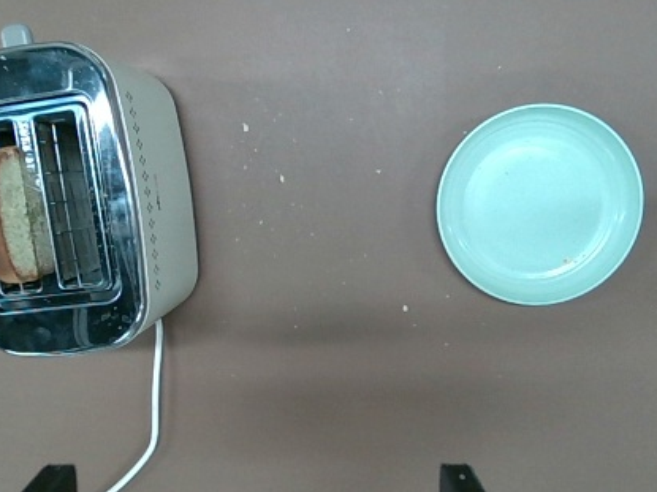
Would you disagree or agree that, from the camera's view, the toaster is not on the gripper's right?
Agree.

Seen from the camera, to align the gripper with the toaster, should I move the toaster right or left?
Right.

